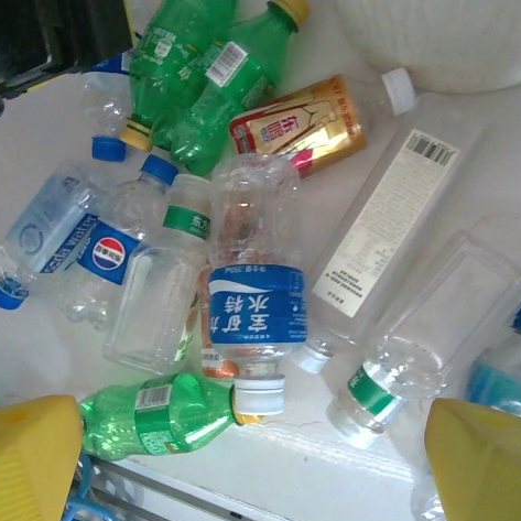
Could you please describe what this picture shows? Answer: A pile of assorted plastic bottles lies on a pale surface, with two yellow gripper fingertips visible at the lower corners.
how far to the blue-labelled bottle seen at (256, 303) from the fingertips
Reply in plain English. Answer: The gap is 157 mm.
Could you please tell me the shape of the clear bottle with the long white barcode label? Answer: It is a long, boxy shape with flat sides.
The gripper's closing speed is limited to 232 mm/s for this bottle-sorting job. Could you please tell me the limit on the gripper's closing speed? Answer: The gripper's closing speed is limited to 232 mm/s.
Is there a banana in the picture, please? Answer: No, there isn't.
